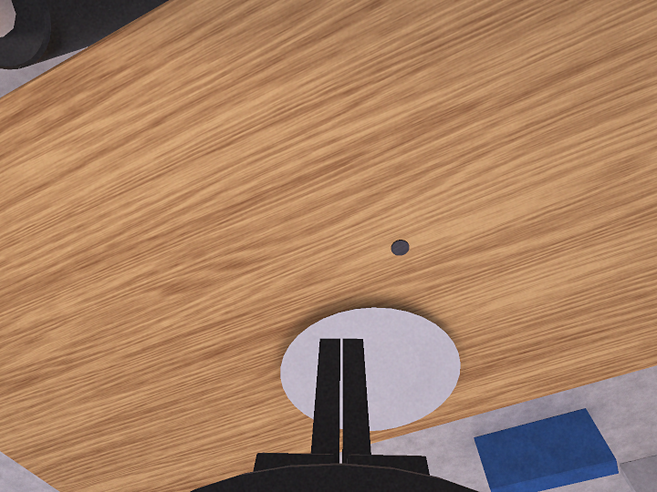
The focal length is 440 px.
Checking: how far is the coin at x=400, y=247 from my camera right now? Reply in plain English.
=> Its depth is about 45.5 cm.
whats closer to the camera the plate at x=394, y=363 or the spot at pixel x=636, y=424
Reply in plain English.
=> The plate at x=394, y=363 is closest.
Find the depth of the spot at pixel x=227, y=15. Reply in plain English.
=> I'd say 34.1 cm.
please estimate depth for the spot at pixel x=592, y=59
Reply in plain English.
=> I'd estimate 36.0 cm.
